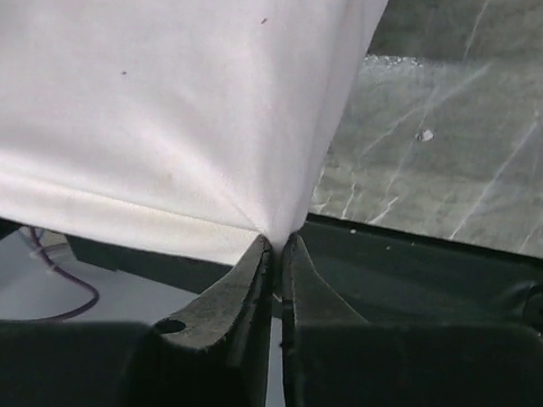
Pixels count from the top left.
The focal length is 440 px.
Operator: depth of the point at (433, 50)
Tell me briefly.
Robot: 22.7 cm or so.
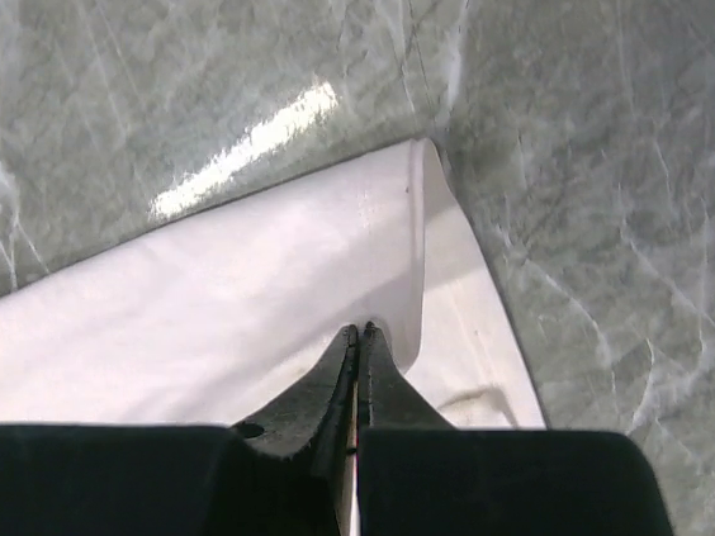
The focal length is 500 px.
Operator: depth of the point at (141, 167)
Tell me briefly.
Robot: 23.1 cm or so.
